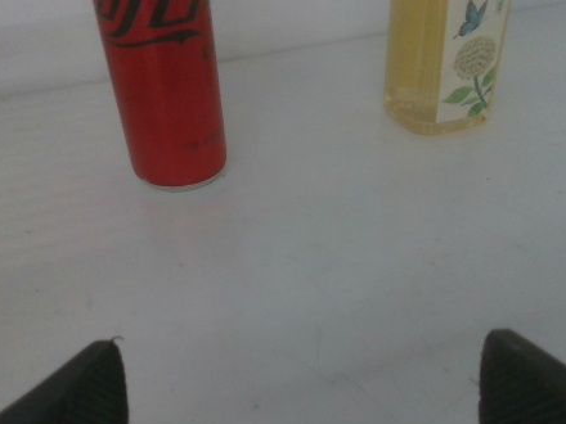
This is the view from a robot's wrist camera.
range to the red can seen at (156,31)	0.265 m.
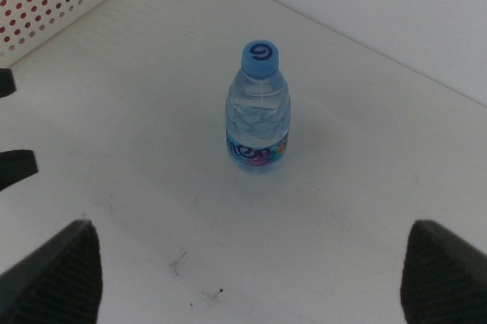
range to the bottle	0.445 m.
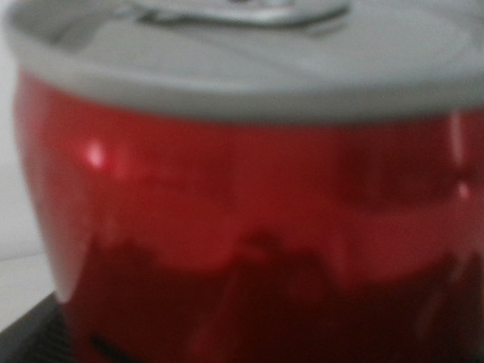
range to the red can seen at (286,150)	0.273 m.
